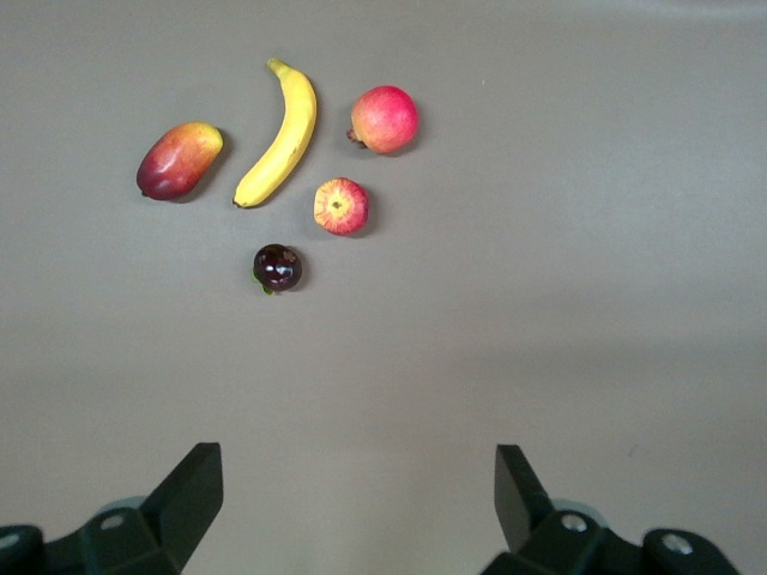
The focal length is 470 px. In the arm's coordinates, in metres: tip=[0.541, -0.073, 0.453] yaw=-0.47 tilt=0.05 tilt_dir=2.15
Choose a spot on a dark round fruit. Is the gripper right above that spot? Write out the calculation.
Dark round fruit: pixel (276, 264)
Where the gripper would land: (394, 316)
Offset right in the picture ≈ -0.143 m
Offset up in the picture ≈ 0.073 m
Picture right, in the arm's axes = (cos(yaw), sin(yaw)) = (cos(-0.47), sin(-0.47)) = (0.892, -0.453)
Picture up, in the arm's axes = (-sin(yaw), cos(yaw)) = (0.453, 0.892)
Move = offset right × picture right + offset up × picture up = -0.143 × (0.892, -0.453) + 0.073 × (0.453, 0.892) = (-0.094, 0.130) m
Goal = tip + move = (0.541, -0.073) + (-0.094, 0.130) = (0.447, 0.057) m
Length of the move = √((-0.094)² + 0.130²) = 0.160 m
Lined up (within 0.02 m)? 0.160 ≥ 0.02, so no
